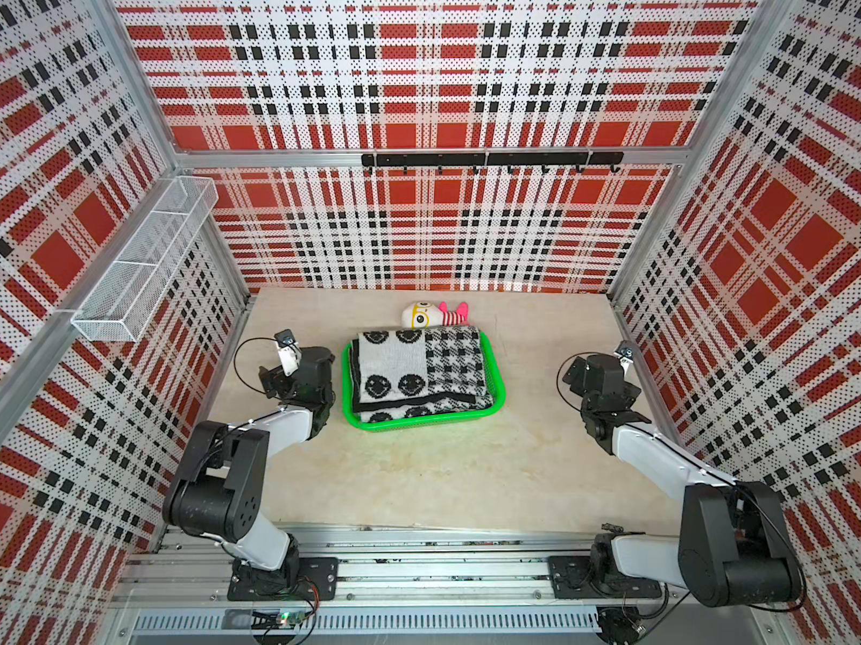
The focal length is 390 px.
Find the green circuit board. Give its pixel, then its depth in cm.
(284, 619), 70.2 cm
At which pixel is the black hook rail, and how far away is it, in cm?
(579, 160), 90.2 cm
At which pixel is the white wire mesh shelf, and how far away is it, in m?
(120, 308), 0.696 m
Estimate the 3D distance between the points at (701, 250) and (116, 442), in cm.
130.8
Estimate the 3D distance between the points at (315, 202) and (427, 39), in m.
0.452
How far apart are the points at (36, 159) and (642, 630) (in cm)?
125.4
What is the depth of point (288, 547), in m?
0.656
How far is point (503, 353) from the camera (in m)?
1.109
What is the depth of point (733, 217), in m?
0.822
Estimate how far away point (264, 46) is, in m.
0.761
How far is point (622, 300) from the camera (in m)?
1.242
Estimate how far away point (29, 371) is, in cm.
55.1
